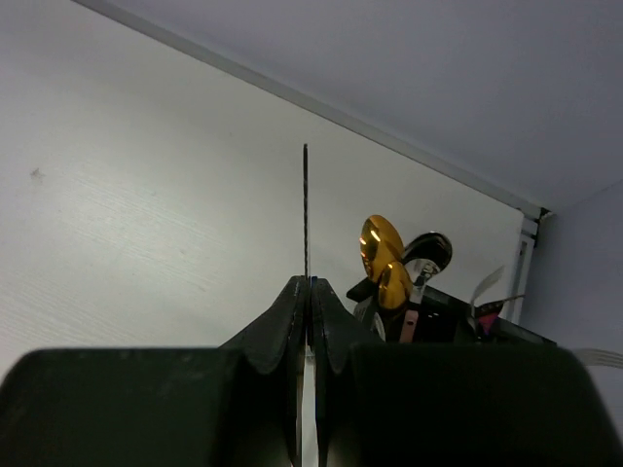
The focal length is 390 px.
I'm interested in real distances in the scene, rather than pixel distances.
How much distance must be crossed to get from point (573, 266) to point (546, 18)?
314 mm

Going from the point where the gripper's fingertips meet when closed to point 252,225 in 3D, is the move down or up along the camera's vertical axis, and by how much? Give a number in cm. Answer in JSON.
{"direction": "up", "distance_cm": 2.9}

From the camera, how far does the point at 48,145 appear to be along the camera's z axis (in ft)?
1.569

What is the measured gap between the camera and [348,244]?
0.506 m

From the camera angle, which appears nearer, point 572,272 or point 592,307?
point 592,307

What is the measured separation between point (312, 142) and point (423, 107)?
0.159m

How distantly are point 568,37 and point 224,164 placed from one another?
0.406 meters

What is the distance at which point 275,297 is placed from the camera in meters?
0.117

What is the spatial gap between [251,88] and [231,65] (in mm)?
52

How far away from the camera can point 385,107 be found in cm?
54.8

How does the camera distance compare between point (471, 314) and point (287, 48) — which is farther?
point (287, 48)

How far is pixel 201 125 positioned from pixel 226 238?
0.550 feet

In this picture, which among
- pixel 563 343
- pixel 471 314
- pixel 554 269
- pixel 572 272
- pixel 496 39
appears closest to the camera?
pixel 471 314

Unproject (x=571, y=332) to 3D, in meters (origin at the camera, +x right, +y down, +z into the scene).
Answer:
(0.323, 0.123, 0.464)

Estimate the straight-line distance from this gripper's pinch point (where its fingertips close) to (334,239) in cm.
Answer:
35.8

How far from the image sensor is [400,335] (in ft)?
1.232

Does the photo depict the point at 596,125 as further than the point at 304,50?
No

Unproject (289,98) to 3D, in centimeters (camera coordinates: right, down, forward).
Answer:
(-2.8, -19.9, 57.2)

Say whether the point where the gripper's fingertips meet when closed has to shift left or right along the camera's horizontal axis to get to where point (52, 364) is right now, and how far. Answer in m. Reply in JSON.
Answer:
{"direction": "left", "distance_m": 0.023}

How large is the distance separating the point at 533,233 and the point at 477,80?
10.54 inches

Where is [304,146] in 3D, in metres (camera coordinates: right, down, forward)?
(-0.005, -0.119, 0.536)

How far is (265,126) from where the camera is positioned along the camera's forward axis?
1.786 ft

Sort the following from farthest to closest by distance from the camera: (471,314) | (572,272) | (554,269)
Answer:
(554,269) → (572,272) → (471,314)

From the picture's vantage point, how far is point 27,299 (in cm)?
41.7

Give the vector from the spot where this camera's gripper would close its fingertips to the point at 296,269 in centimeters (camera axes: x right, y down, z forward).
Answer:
(-1.5, 2.6, 33.4)

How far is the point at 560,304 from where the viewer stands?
50.0 cm

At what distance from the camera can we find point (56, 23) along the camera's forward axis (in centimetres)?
54.1
